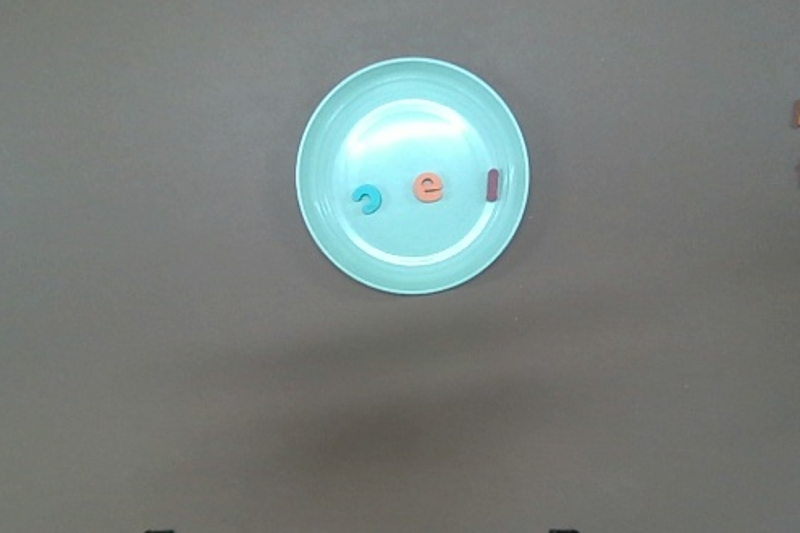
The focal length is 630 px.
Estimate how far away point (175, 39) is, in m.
0.530
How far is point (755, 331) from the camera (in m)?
0.585
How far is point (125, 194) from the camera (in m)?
0.552
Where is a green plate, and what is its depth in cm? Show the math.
Pixel: (411, 170)
Endpoints: (412, 58), (412, 293)
Apparent size = 293 − 58 = 235 px
Actual size ≈ 19.6 cm
Depth = focal length × actual size / apparent size = 630 × 19.6 / 235 = 52.5 cm
